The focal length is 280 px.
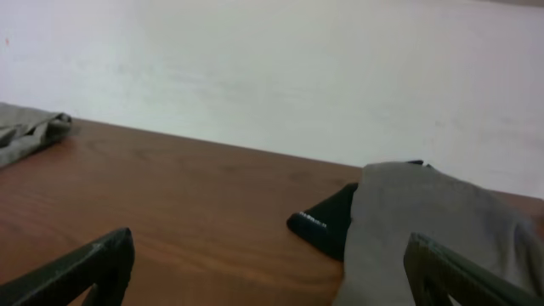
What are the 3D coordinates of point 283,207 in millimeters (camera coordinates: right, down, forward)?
(24, 97, 477)

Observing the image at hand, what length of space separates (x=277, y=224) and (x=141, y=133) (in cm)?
41.8

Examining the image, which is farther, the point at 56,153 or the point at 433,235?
the point at 56,153

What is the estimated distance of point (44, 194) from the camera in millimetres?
436

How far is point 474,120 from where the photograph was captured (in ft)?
1.818

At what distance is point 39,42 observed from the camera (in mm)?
619

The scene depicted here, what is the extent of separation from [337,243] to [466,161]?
0.395 meters

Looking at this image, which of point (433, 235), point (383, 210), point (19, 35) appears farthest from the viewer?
point (19, 35)

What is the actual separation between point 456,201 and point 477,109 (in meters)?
0.235

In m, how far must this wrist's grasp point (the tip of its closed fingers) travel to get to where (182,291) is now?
0.278

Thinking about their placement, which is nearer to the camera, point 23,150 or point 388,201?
point 388,201

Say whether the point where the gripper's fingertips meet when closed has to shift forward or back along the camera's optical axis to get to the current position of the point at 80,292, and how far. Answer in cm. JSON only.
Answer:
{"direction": "back", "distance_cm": 2.4}

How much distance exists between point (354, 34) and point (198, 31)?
0.309 metres

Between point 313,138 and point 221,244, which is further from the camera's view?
point 313,138

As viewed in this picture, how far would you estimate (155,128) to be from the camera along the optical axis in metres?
0.669

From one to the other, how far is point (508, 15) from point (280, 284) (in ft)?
1.901

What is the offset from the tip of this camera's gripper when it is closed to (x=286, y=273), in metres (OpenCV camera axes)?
(0.023, 0.124, 0.264)

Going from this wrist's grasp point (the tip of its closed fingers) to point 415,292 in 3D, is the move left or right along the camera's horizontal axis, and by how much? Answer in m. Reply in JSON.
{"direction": "right", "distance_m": 0.047}

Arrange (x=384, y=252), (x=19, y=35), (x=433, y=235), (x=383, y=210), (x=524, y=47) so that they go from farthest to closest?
(x=19, y=35)
(x=524, y=47)
(x=383, y=210)
(x=433, y=235)
(x=384, y=252)

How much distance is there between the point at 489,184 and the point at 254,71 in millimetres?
575

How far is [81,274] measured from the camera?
70 millimetres

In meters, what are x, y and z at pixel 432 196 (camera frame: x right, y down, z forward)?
(0.265, 0.073, 0.445)

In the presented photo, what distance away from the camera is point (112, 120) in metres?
0.676

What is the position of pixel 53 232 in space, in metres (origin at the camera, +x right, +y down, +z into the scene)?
(-0.295, 0.110, 0.373)

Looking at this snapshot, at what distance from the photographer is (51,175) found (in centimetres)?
47.9

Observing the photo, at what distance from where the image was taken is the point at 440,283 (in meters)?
0.077

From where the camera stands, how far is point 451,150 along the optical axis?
58.9 cm
